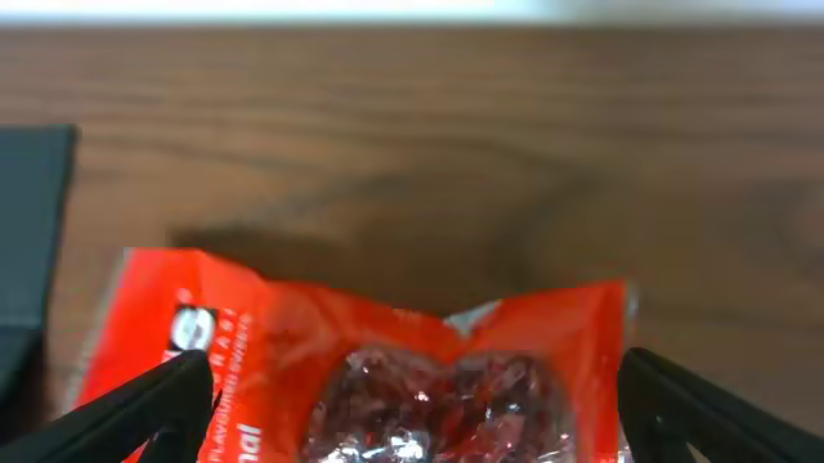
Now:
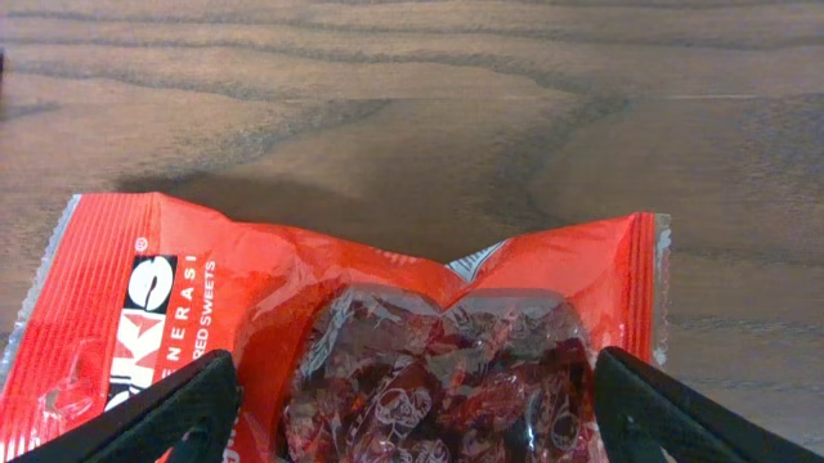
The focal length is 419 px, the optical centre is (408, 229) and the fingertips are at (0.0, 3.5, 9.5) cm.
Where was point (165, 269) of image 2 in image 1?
[205, 319]
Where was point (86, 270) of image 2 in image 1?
[136, 315]
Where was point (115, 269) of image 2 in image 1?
[160, 315]
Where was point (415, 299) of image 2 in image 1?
[418, 357]
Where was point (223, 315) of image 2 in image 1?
[254, 365]
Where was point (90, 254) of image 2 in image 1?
[140, 300]
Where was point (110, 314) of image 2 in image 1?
[155, 355]
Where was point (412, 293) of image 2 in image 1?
[416, 352]
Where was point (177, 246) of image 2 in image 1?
[215, 299]
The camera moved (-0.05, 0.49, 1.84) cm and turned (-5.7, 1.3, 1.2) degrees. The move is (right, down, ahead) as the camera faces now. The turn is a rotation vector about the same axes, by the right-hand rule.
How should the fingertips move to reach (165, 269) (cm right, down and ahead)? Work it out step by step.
Same point in image 1: (205, 319)
Lens distortion: small
Without the rotation = (205, 319) rotated by (5.7, -1.3, -1.2) degrees = (198, 281)
Shift in x = 198 − 165 = 33 px
Pixels from centre = 198 − 408 = -210 px
Depth = (focal length × move right − pixels from centre × move ahead) / shift = (419 × (-0.05) − (-210) × 1.84) / 33 = (-20.95 − (-386.4)) / 33 = 365.45 / 33 = 11.1 cm
Right of the camera = (x − centre x) × depth / focal length = (165 − 408) × 11.1 / 419 = -6.4 cm
Down from the camera = (y − centre y) × depth / focal length = (269 − 229) × 11.1 / 419 = 1.1 cm
Offset = (right, down, depth) − fingertips = (-6.4, 1.1, 11.1) − (0.0, 3.5, 9.5) = (-6.4, -2.4, 1.6) cm
Between the fingers? no
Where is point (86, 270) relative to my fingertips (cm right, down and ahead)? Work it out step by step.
Same point in image 1: (136, 315)
Lens distortion: small
Without the rotation = (136, 315) rotated by (5.7, -1.3, -1.2) degrees = (128, 279)
Shift in x = 128 − 86 = 42 px
Pixels from centre = 128 − 408 = -280 px
Depth = (focal length × move right − pixels from centre × move ahead) / shift = (419 × (-0.05) − (-280) × 1.84) / 42 = (-20.95 − (-515.2)) / 42 = 494.25 / 42 = 11.8 cm
Right of the camera = (x − centre x) × depth / focal length = (86 − 408) × 11.8 / 419 = -9.1 cm
Down from the camera = (y − centre y) × depth / focal length = (270 − 229) × 11.8 / 419 = 1.2 cm
Offset = (right, down, depth) − fingertips = (-9.1, 1.2, 11.8) − (0.0, 3.5, 9.5) = (-9.1, -2.3, 2.3) cm
Between the fingers? no
